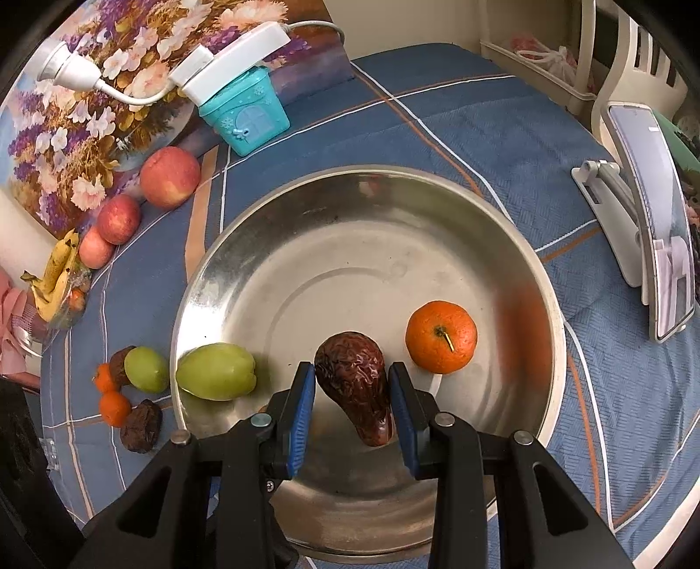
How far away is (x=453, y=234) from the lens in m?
0.146

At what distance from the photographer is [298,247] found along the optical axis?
185mm

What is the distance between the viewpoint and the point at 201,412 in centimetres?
14.8

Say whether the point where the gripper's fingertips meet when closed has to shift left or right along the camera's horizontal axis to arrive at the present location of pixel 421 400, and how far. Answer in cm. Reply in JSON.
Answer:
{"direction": "right", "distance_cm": 2.5}

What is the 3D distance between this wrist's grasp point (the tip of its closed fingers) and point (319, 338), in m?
0.041

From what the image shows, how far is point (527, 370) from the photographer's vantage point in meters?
0.108

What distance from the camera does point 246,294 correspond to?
0.184 meters

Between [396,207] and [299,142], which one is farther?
[299,142]

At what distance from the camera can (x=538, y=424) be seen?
0.089 meters

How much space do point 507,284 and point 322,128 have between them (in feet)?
0.742

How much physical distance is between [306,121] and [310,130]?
0.026 m

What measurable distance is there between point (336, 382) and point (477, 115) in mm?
259

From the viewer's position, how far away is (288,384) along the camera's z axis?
158 millimetres

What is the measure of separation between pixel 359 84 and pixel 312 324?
0.295 meters

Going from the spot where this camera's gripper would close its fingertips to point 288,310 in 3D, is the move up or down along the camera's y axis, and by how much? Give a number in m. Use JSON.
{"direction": "up", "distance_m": 0.030}

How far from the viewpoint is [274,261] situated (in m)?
0.186

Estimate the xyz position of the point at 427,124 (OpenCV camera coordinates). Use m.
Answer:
(0.071, -0.160, 0.198)

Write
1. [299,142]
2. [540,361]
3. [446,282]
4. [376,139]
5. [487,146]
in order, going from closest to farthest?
[540,361], [446,282], [487,146], [376,139], [299,142]

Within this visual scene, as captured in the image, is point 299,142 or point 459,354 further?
point 299,142

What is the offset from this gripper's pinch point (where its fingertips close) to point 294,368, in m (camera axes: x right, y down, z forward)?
(-0.035, 0.006, 0.032)

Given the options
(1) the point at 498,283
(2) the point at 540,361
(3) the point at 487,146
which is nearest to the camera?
(2) the point at 540,361

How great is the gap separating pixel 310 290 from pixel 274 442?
11.4 centimetres

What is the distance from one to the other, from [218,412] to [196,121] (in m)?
0.344

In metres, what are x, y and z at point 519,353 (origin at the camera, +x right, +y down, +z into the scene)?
(0.087, 0.027, 0.116)

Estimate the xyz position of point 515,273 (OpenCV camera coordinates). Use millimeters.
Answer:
(86, -14, 118)

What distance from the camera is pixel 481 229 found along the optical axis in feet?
0.428

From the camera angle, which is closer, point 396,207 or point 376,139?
point 396,207
